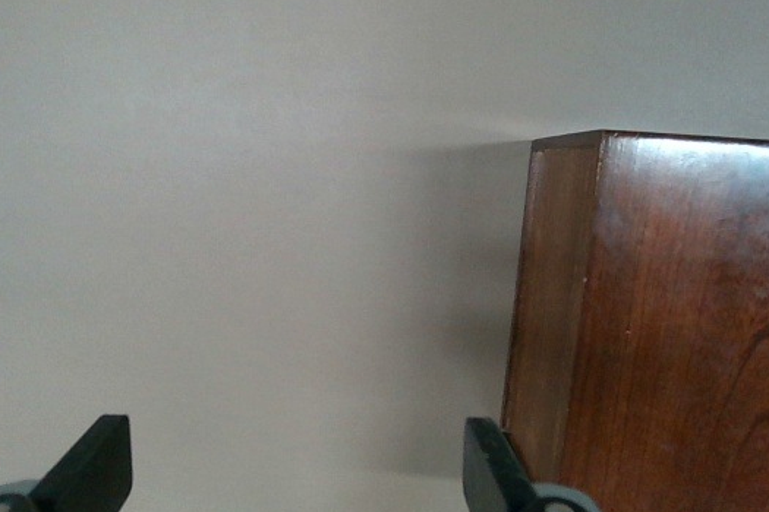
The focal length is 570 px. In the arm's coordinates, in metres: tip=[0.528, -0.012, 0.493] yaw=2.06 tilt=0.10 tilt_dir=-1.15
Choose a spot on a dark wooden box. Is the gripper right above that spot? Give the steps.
Dark wooden box: pixel (658, 329)
Where the gripper would land: (368, 251)
Gap right in the picture ≈ 0.230 m
Gap up in the picture ≈ -0.039 m
Picture right, in the arm's axes = (cos(yaw), sin(yaw)) = (cos(2.06), sin(2.06)) = (-0.470, 0.883)
Picture up, in the arm's axes = (-sin(yaw), cos(yaw)) = (-0.883, -0.470)
Move = gap right × picture right + gap up × picture up = 0.230 × (-0.470, 0.883) + (-0.039) × (-0.883, -0.470) = (-0.074, 0.221) m
Target = tip + move = (0.528, -0.012) + (-0.074, 0.221) = (0.454, 0.209) m
Distance to move = √((-0.074)² + 0.221²) = 0.233 m
Lined up (within 0.02 m)? 0.233 ≥ 0.02, so no
